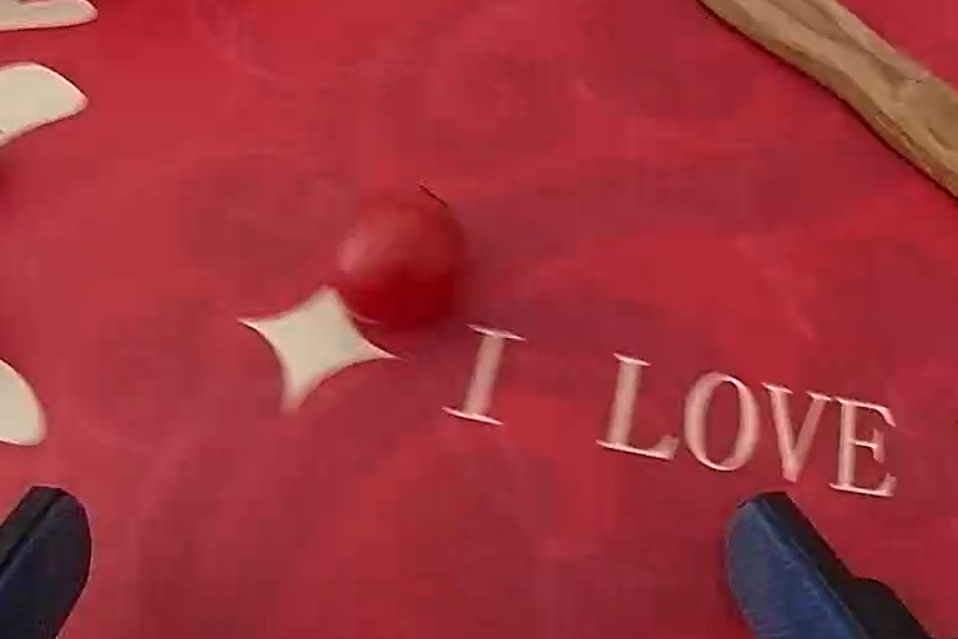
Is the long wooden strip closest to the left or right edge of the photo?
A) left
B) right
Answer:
B
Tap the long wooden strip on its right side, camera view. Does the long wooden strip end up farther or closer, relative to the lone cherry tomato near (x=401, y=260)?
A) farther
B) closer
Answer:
B
